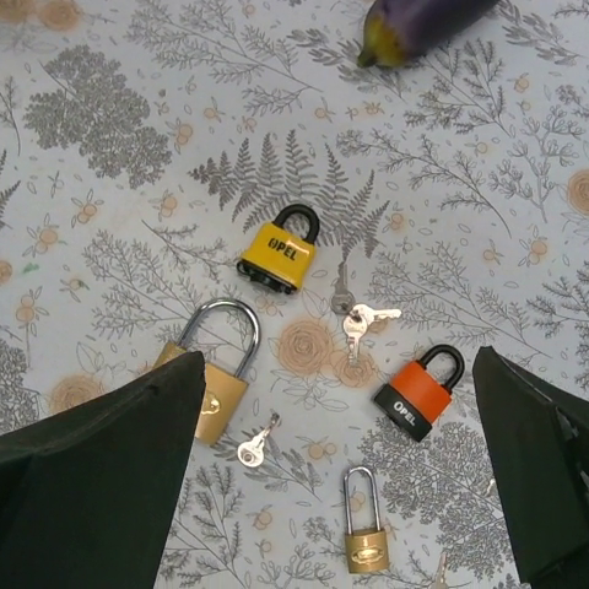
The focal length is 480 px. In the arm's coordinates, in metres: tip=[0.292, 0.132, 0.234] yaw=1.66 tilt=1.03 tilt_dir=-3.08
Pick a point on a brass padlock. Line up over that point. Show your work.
Brass padlock: pixel (366, 545)
Where the gripper would land: (326, 369)
Offset right in the picture ≈ 0.029 m
Offset up in the picture ≈ -0.124 m
Picture right, in the arm's axes = (cos(yaw), sin(yaw)) = (cos(1.66), sin(1.66)) = (-0.089, 0.996)
Picture up, in the arm's axes = (-sin(yaw), cos(yaw)) = (-0.996, -0.089)
Move = offset right × picture right + offset up × picture up = 0.029 × (-0.089, 0.996) + (-0.124) × (-0.996, -0.089) = (0.121, 0.040) m
New position = tip + move = (0.292, 0.132) + (0.121, 0.040) = (0.413, 0.172) m
Length of the move = √(0.121² + 0.040²) = 0.127 m
Lined up to begin with (within 0.02 m)? 0.127 ≥ 0.02, so no
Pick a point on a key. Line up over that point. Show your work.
Key: pixel (249, 450)
Where the gripper would land: (326, 369)
Offset right in the picture ≈ -0.056 m
Offset up in the picture ≈ -0.059 m
Picture right, in the arm's axes = (cos(yaw), sin(yaw)) = (cos(1.66), sin(1.66)) = (-0.089, 0.996)
Picture up, in the arm's axes = (-sin(yaw), cos(yaw)) = (-0.996, -0.089)
Move = offset right × picture right + offset up × picture up = -0.056 × (-0.089, 0.996) + (-0.059) × (-0.996, -0.089) = (0.064, -0.051) m
New position = tip + move = (0.292, 0.132) + (0.064, -0.051) = (0.356, 0.081) m
Length of the move = √(0.064² + (-0.051)²) = 0.082 m
Lined up to begin with (within 0.02 m)? 0.082 ≥ 0.02, so no
